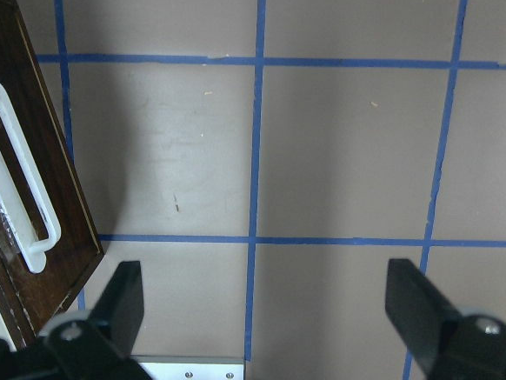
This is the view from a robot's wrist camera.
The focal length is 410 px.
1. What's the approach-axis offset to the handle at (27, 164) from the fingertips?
about 19.5 cm
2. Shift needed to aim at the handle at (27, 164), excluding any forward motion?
left 19.7 cm, then up 0.2 cm
